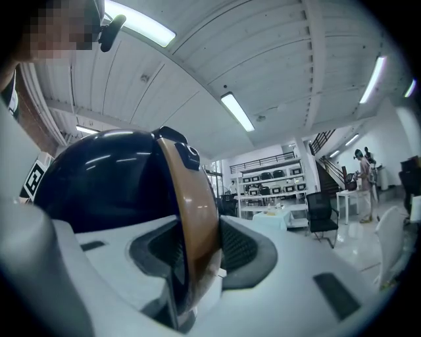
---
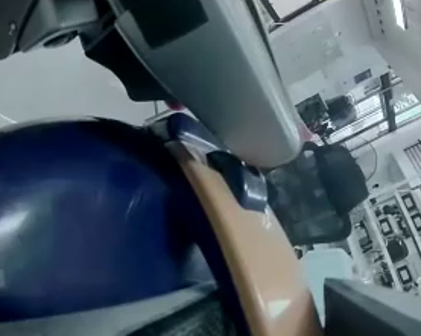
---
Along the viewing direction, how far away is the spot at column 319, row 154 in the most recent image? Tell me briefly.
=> It's roughly 1.00m from the lens.
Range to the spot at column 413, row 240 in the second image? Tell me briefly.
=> It's roughly 1.93m from the lens.
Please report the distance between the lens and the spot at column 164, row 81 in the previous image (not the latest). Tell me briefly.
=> Approximately 1.24m.
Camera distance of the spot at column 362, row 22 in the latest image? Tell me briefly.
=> It's roughly 3.23m from the lens.
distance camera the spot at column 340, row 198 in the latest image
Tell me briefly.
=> Estimated at 0.86m.
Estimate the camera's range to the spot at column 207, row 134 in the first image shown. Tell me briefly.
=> Its depth is about 2.78m.
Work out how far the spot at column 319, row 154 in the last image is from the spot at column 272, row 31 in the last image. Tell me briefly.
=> Around 3.74m, point to point.
